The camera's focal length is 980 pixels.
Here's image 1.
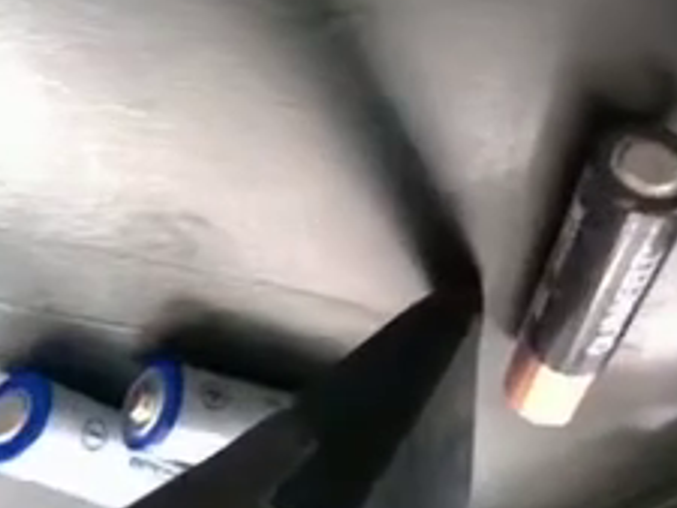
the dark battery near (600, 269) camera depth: 0.089 m
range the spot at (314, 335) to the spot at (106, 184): 0.033 m
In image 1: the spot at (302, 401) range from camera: 0.079 m
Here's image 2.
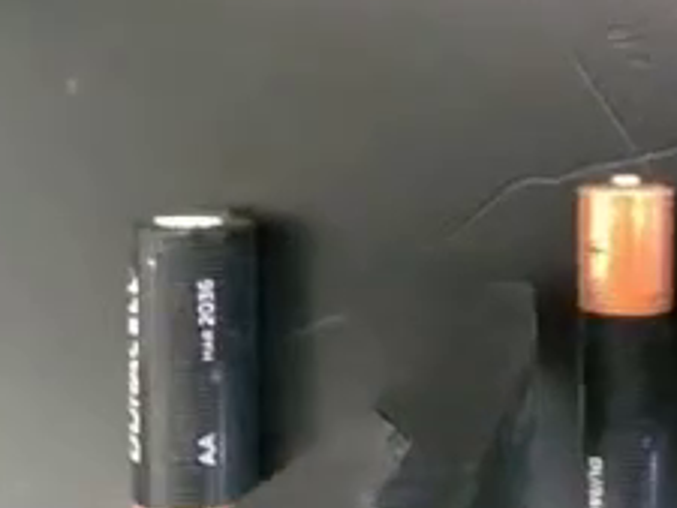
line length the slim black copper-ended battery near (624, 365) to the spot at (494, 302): 0.011 m
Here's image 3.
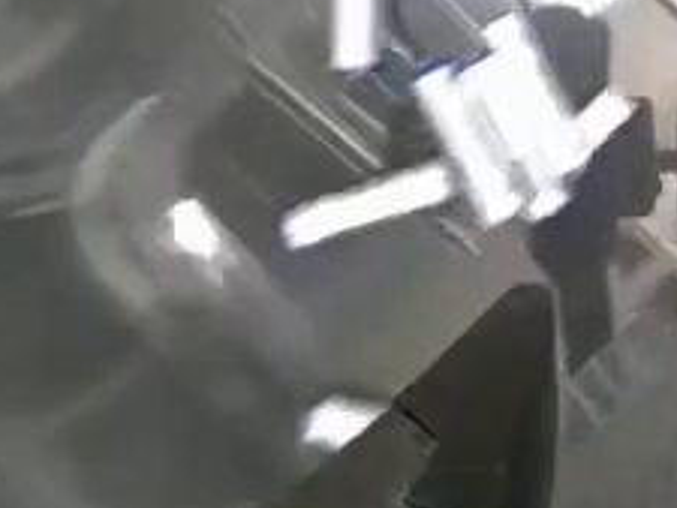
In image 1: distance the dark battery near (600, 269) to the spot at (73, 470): 0.065 m
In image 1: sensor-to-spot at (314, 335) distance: 0.114 m
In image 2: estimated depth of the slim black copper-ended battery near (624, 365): 0.073 m
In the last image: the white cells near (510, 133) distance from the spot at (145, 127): 0.094 m
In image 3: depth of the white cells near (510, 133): 0.234 m
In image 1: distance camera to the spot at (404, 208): 0.095 m
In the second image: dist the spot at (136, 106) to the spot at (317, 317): 0.025 m
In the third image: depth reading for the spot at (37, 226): 0.276 m
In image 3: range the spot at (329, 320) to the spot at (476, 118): 0.065 m
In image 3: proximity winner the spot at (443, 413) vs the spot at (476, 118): the spot at (443, 413)
